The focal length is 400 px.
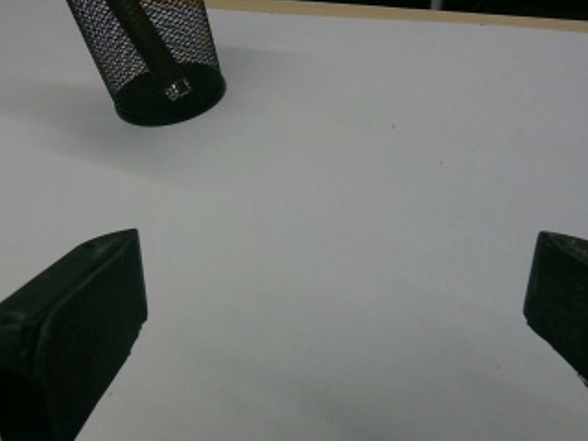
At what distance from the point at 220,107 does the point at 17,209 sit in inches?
5.56

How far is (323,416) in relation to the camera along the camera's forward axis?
5.44 inches

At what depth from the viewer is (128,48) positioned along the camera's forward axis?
23.9cm

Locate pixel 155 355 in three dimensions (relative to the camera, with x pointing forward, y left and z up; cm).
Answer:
(16.0, 5.5, -5.4)

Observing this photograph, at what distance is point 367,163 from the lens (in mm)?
229

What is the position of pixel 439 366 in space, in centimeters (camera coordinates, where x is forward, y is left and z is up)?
(14.6, -5.3, -5.3)

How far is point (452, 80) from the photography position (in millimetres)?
283

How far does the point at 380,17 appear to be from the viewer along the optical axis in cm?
42.1

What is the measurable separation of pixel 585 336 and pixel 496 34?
12.87 inches

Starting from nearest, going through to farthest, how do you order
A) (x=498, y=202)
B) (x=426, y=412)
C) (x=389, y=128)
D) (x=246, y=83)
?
(x=426, y=412) → (x=498, y=202) → (x=389, y=128) → (x=246, y=83)

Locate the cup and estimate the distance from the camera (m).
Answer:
(150, 58), 0.245 m

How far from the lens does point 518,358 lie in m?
0.145

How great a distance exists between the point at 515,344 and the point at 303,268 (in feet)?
0.292

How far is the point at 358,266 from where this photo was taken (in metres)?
0.180

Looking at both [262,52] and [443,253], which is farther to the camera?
[262,52]

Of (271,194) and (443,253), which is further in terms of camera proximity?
(271,194)

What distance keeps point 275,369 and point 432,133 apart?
168 mm

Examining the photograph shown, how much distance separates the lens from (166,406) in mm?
146
